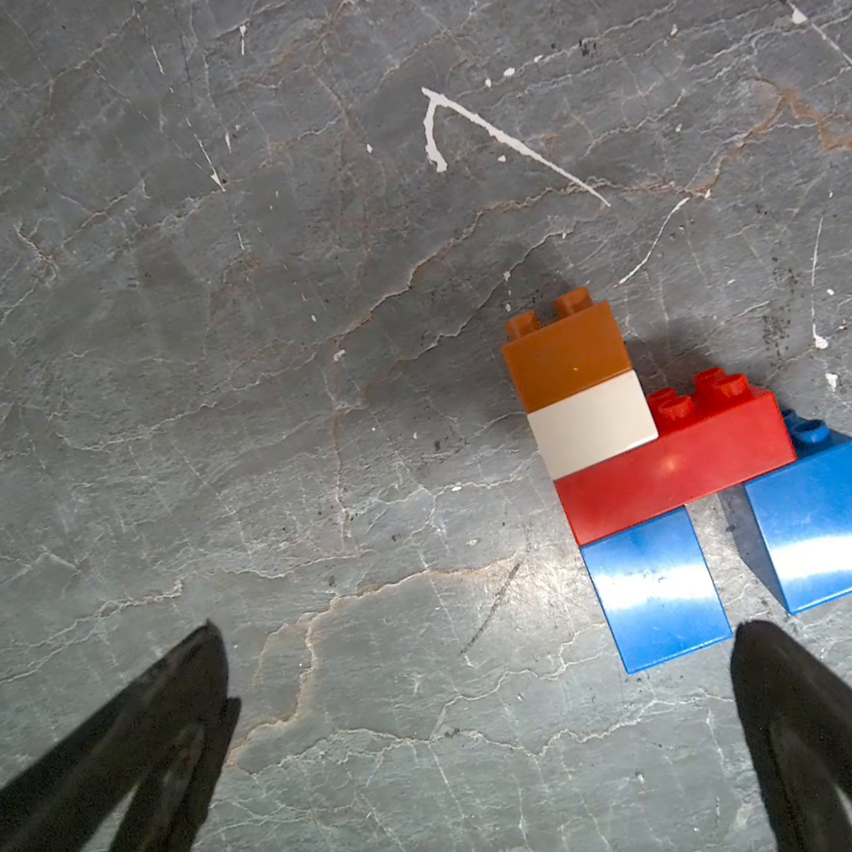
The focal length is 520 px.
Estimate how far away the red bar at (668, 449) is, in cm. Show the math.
Real size ≈ 6.2 cm
Edge pixels: (558, 494), (778, 405)
Size in the image = sqrt((778 - 558)^2 + (494 - 405)^2) = 237 px
Depth = focal length * real size / size in the image = 520 * 6.2 / 237 = 13.6 cm
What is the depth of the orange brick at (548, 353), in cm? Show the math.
Real size ≈ 3.1 cm
Edge pixels: (509, 371), (615, 324)
Size in the image = sqrt((615 - 509)^2 + (371 - 324)^2) = 116 px
Depth = focal length * real size / size in the image = 520 * 3.1 / 116 = 13.9 cm
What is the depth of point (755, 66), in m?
0.158
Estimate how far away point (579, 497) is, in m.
0.143
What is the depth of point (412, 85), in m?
0.166
